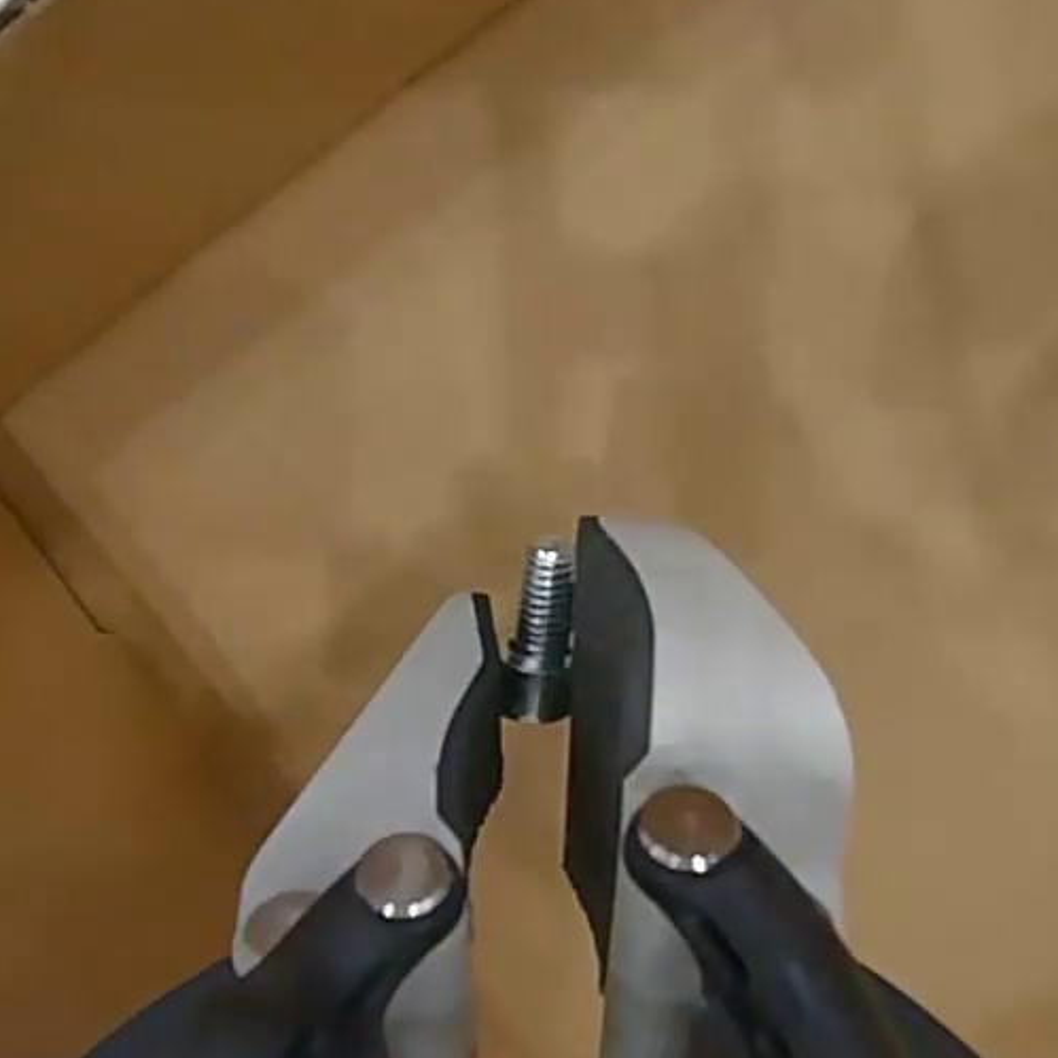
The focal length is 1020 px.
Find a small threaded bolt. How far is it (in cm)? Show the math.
Position in the image: (535, 662)
Edges: (532, 719), (546, 539)
Size in the image = √((546 - 532)² + (719 - 539)²) = 181 px
Real size ≈ 2.1 cm
Distance from the camera = focal length · real size / size in the image = 1020 · 2.1 / 181 = 11.8 cm
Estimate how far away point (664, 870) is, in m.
0.082
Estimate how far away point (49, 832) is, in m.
0.129
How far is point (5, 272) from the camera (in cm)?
10.2
